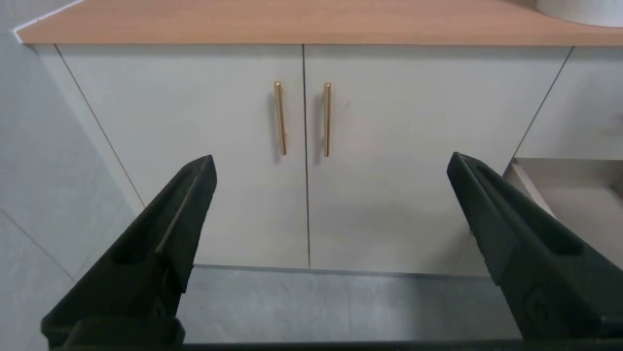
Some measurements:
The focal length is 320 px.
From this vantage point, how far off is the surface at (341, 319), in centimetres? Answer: 98.1
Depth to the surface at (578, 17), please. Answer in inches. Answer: 18.8
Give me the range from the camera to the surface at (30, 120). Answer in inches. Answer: 20.8
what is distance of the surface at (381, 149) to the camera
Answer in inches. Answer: 25.1
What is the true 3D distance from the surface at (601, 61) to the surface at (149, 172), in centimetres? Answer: 86.7
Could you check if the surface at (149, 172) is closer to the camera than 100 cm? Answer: Yes.
